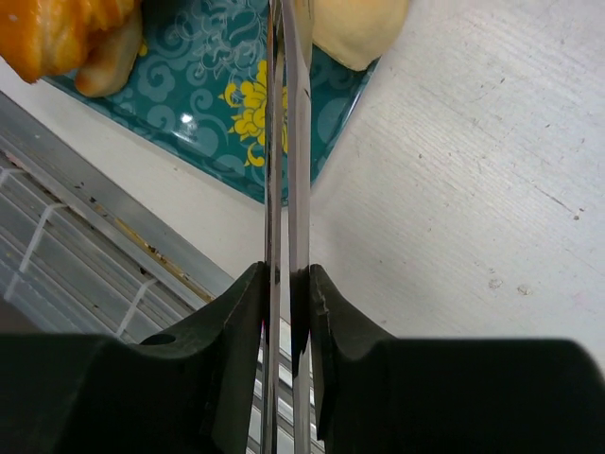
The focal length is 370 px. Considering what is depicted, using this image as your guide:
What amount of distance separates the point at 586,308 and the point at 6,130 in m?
0.428

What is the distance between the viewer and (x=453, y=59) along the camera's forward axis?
0.207 meters

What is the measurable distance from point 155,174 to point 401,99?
17.0 centimetres

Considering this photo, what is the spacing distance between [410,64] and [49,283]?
0.310 meters

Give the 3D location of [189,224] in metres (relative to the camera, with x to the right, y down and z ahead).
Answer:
(-0.078, -0.005, 0.255)

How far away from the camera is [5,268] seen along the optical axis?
0.988ft

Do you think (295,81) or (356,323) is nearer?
(356,323)

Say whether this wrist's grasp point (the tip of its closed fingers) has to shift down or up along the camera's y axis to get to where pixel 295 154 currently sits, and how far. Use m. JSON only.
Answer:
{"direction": "up", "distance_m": 0.046}

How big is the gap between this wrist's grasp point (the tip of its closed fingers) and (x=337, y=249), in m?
0.088

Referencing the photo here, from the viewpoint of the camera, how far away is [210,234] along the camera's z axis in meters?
0.252

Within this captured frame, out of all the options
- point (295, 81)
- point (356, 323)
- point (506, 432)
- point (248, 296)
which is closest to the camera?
point (506, 432)

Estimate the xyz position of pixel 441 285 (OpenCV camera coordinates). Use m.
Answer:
(0.083, 0.031, 0.220)

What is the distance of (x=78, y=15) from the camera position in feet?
0.614

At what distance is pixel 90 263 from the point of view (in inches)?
11.23

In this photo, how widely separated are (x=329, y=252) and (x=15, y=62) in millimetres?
202

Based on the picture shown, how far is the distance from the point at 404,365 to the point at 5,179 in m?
0.369

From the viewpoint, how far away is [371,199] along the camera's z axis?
8.86 inches

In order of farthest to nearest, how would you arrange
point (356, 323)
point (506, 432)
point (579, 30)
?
point (579, 30) > point (356, 323) > point (506, 432)

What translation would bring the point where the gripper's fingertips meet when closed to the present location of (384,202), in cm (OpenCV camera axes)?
(5.5, -3.4, 7.4)

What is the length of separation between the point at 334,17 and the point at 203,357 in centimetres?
16.0

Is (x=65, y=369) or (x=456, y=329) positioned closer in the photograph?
(x=65, y=369)

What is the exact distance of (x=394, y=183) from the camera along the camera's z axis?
8.70 inches

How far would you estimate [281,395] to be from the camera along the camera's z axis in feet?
0.851

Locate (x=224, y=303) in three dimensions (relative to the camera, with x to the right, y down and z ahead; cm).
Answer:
(-2.1, 1.9, 10.1)

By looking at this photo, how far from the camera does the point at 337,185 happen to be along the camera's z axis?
0.752 ft

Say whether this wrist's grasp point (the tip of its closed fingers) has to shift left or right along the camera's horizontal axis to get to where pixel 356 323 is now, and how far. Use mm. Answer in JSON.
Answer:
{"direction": "right", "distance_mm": 19}

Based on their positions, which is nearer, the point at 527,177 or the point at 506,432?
the point at 506,432
